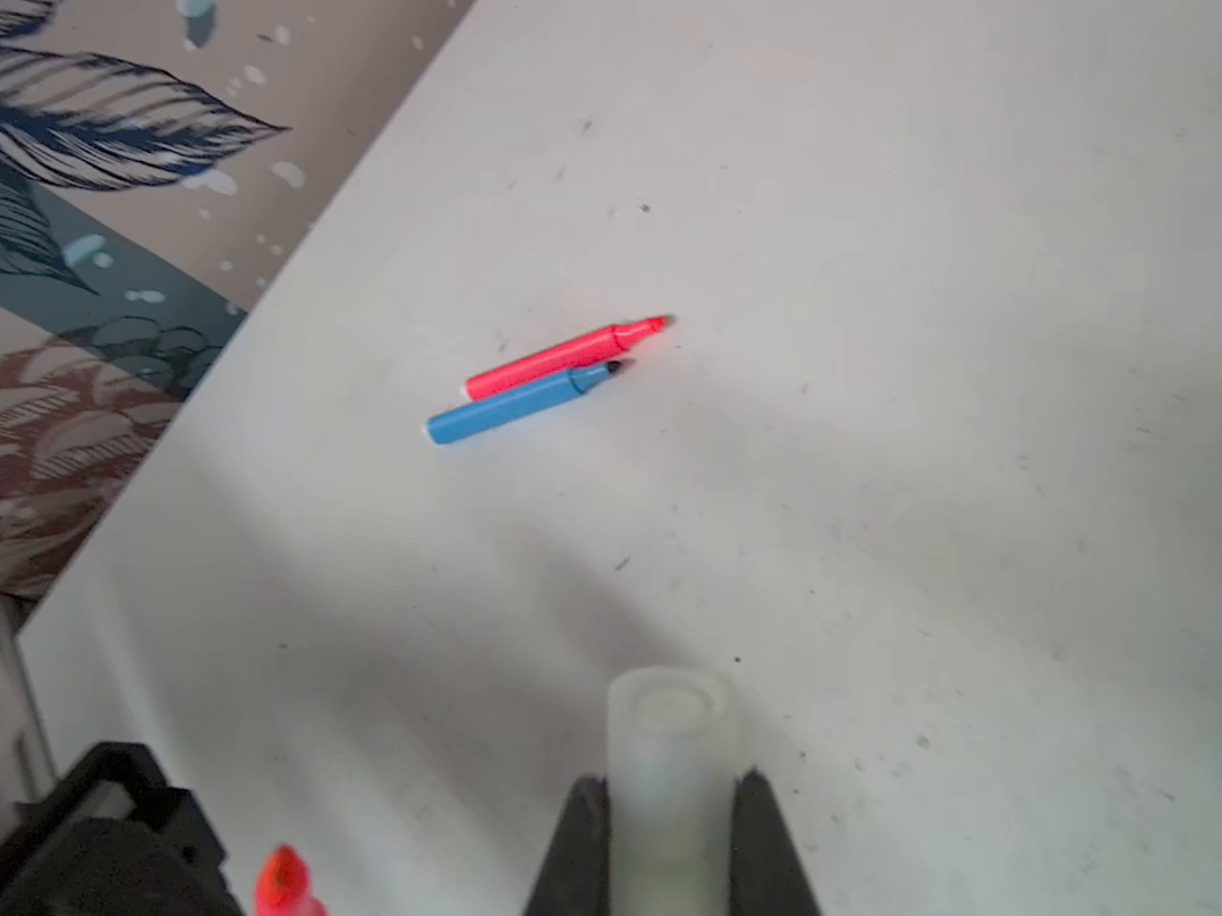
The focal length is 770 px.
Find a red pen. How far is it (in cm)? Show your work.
Pixel: (569, 355)
Edges: (468, 394), (667, 323)
Apparent span = sqrt((667 - 468)^2 + (394 - 323)^2) = 211 px
Real span ≈ 11.6 cm
Distance = focal length * real span / apparent span = 770 * 11.6 / 211 = 42.3 cm
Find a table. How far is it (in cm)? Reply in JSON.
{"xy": [1117, 298], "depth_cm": 28.1}
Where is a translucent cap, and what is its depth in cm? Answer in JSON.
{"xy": [665, 731], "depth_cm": 8.6}
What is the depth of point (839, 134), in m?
0.39
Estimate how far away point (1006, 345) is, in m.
0.29
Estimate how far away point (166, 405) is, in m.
0.64
